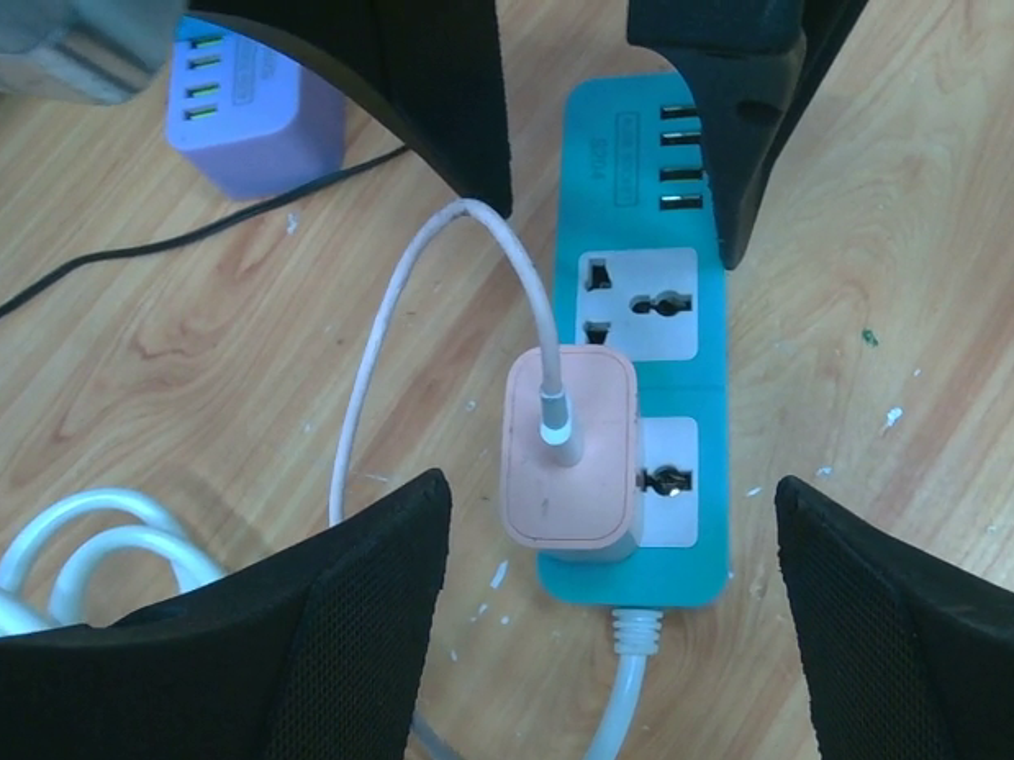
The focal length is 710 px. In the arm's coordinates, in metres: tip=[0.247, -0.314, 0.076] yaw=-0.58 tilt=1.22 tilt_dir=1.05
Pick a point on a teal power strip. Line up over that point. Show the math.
Teal power strip: pixel (670, 577)
Going straight down, the gripper lands at: (610, 488)
Error right in the image ≈ 0.009 m
Error up in the image ≈ -0.014 m
Image right, in the arm's axes = (cos(yaw), sin(yaw)) = (cos(-0.58), sin(-0.58)) = (0.836, -0.548)
Image up, in the arm's axes = (-sin(yaw), cos(yaw)) = (0.548, 0.836)
Move = error right · image right + error up · image up = 0.009 · (0.836, -0.548) + (-0.014) · (0.548, 0.836) = (0.000, -0.017) m
New position = tip + move = (0.247, -0.314) + (0.000, -0.017) = (0.247, -0.331) m
Distance to move = √(0.000² + (-0.017)²) = 0.017 m
Lined up before the move (within 0.02 m)? 0.017 < 0.02, so yes
